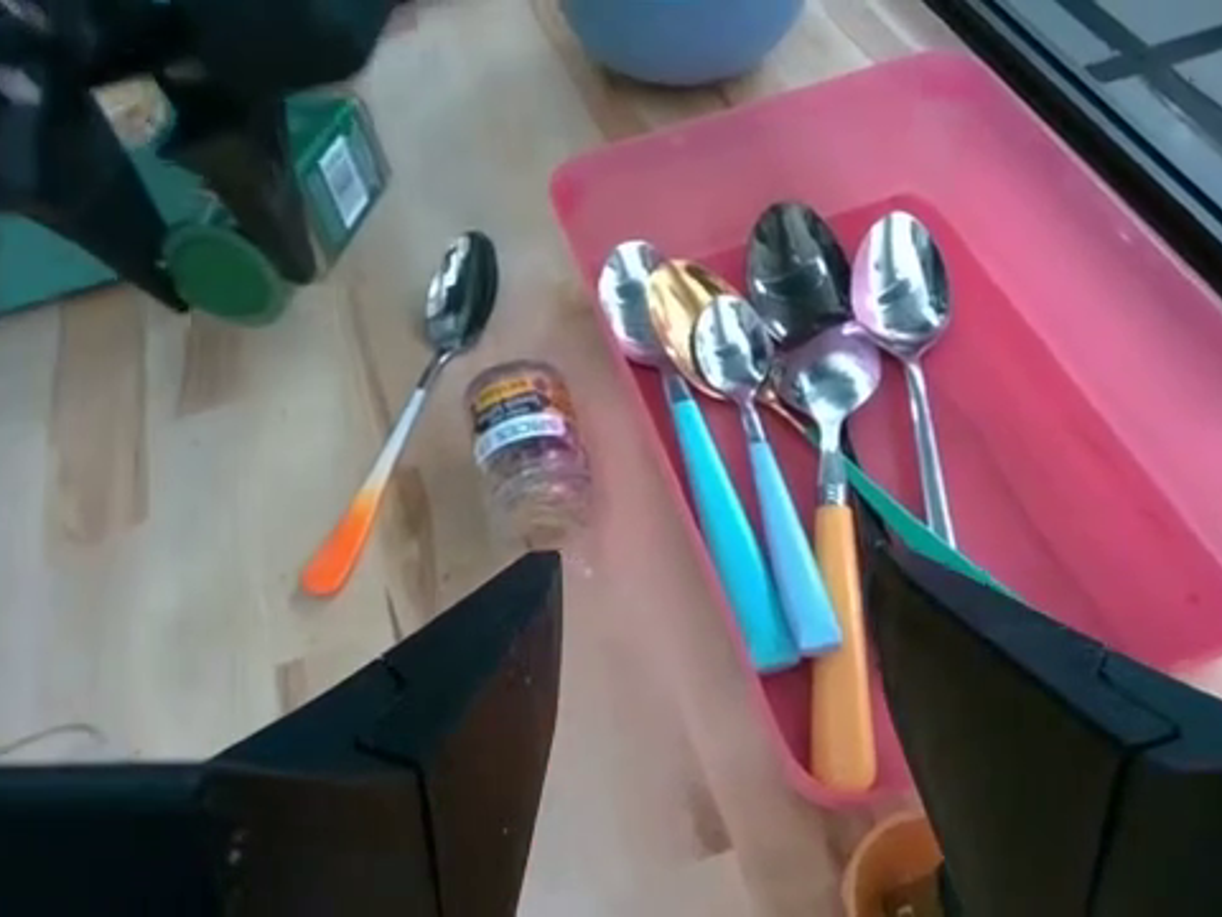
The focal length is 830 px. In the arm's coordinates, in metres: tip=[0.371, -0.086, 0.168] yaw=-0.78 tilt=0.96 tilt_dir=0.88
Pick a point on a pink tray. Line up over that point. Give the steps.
Pink tray: pixel (1169, 485)
Spot straight below the gripper: (768, 833)
Offset right in the picture ≈ 0.155 m
Offset up in the picture ≈ 0.114 m
Picture right, in the arm's axes = (cos(yaw), sin(yaw)) = (cos(-0.78), sin(-0.78)) = (0.711, -0.703)
Picture up, in the arm's axes = (-sin(yaw), cos(yaw)) = (0.703, 0.711)
Move = offset right · picture right + offset up · picture up = 0.155 · (0.711, -0.703) + 0.114 · (0.703, 0.711) = (0.190, -0.028) m
New position = tip + move = (0.371, -0.086) + (0.190, -0.028) = (0.561, -0.114) m
Distance to move = √(0.190² + (-0.028)²) = 0.192 m
Already lined up (within 0.02 m)? 0.192 ≥ 0.02, so no
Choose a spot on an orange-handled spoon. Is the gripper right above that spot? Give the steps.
Orange-handled spoon: pixel (395, 439)
Spot straight below the gripper: (768, 833)
Offset right in the picture ≈ -0.141 m
Offset up in the picture ≈ 0.150 m
Picture right, in the arm's axes = (cos(yaw), sin(yaw)) = (cos(-0.78), sin(-0.78)) = (0.711, -0.703)
Picture up, in the arm's axes = (-sin(yaw), cos(yaw)) = (0.703, 0.711)
Move = offset right · picture right + offset up · picture up = -0.141 · (0.711, -0.703) + 0.150 · (0.703, 0.711) = (0.005, 0.206) m
New position = tip + move = (0.371, -0.086) + (0.005, 0.206) = (0.376, 0.120) m
Distance to move = √(0.005² + 0.206²) = 0.206 m
Lined up (within 0.02 m)? 0.206 ≥ 0.02, so no
